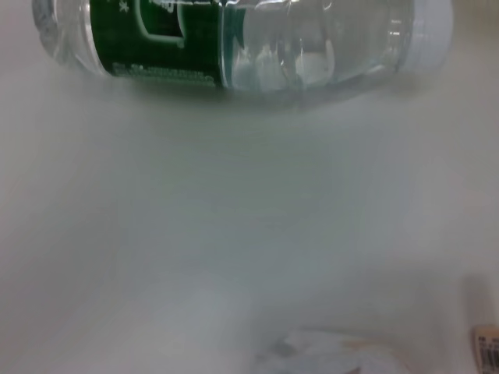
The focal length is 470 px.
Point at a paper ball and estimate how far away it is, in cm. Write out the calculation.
Pixel: (327, 354)
Endpoints: (263, 351), (394, 351)
Size in the image = 394 - 263 = 131 px
Real size ≈ 5.6 cm
Distance = focal length × real size / size in the image = 470 × 5.6 / 131 = 20.1 cm
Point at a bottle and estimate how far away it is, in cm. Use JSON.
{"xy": [234, 39], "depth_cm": 19.2}
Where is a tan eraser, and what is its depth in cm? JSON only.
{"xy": [487, 347], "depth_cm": 20.1}
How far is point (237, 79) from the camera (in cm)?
20.6
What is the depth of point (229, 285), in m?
0.213
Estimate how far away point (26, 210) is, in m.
0.228
